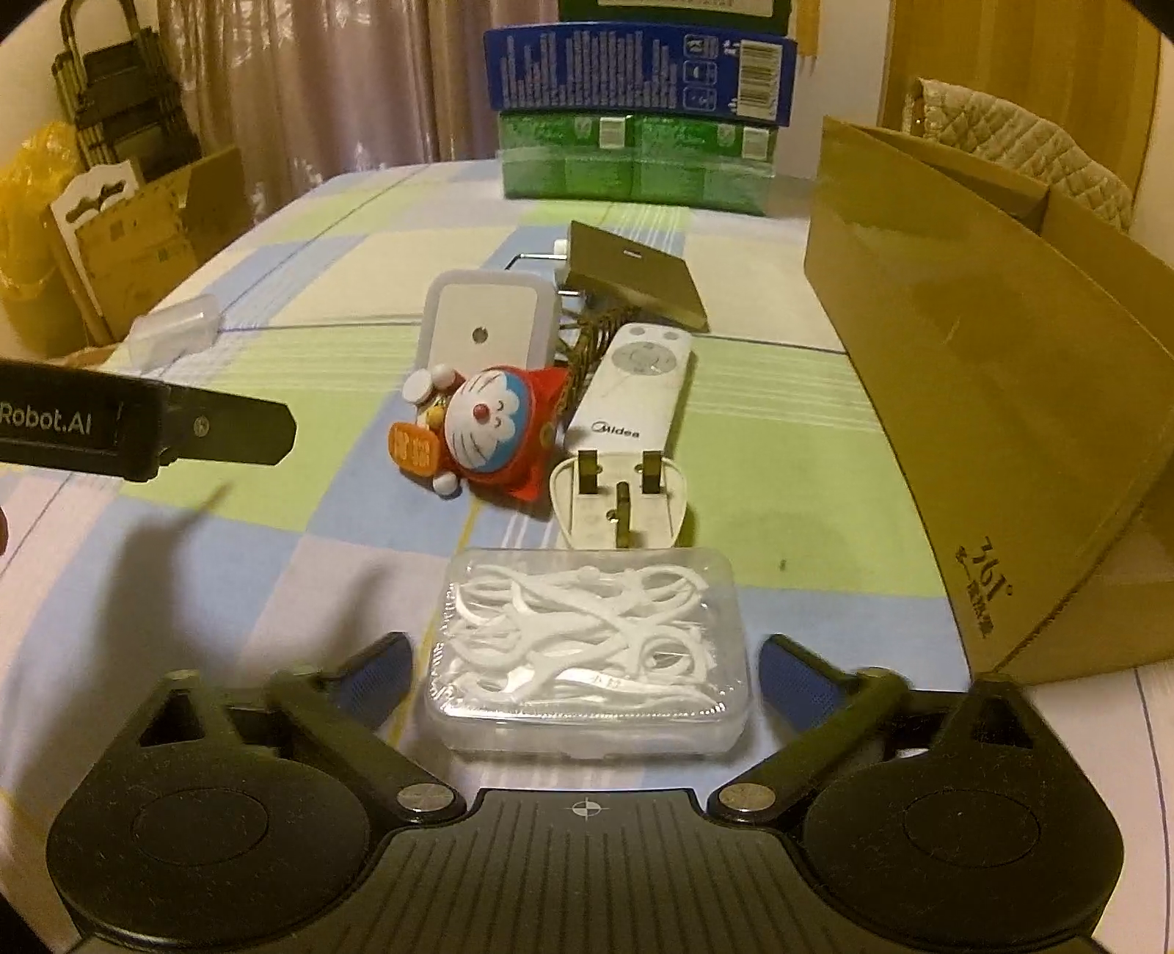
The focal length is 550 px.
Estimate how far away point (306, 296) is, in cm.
36.8
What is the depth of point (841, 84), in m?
0.595
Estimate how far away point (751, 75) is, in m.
0.353
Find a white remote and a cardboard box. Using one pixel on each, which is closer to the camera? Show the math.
White remote: at (629, 402), depth ≈ 23.7 cm
Cardboard box: at (1004, 329), depth ≈ 13.4 cm
Comparison: 13.4 < 23.7
Closer to the camera: cardboard box
